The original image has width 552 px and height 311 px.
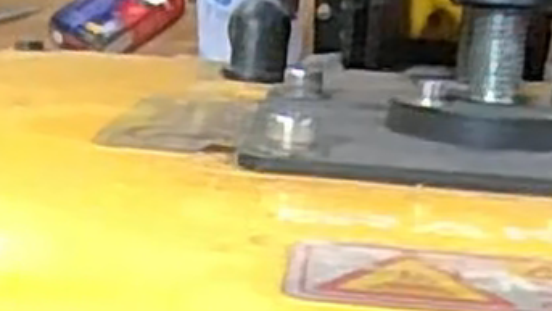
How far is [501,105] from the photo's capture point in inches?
13.78

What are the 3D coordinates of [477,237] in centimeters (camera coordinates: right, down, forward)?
(3.9, 1.6, 24.4)

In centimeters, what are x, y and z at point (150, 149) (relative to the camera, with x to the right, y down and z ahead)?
(-3.2, -0.2, 31.3)

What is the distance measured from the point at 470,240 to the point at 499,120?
110 millimetres

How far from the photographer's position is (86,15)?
3.021 feet

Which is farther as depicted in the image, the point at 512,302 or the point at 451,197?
the point at 451,197

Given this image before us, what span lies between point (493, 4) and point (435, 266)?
0.15 metres

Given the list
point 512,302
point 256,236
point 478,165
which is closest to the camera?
point 512,302

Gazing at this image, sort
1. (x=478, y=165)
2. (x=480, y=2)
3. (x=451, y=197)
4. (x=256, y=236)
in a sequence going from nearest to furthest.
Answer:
(x=256, y=236), (x=451, y=197), (x=478, y=165), (x=480, y=2)

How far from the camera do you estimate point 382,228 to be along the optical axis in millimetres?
247

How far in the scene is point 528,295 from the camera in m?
0.20

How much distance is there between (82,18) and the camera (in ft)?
3.02

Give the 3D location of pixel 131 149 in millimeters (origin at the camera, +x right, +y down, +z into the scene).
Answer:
(-37, -2, 313)

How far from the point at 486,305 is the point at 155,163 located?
117 mm

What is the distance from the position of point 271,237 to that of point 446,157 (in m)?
0.10

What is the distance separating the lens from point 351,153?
31.3 centimetres

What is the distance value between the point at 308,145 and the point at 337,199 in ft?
0.12

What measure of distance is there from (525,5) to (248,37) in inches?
6.17

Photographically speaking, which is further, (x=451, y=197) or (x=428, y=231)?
(x=451, y=197)

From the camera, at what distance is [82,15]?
921 millimetres

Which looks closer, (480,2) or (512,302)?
(512,302)

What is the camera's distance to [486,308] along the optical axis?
19.7cm

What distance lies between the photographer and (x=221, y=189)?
273 mm
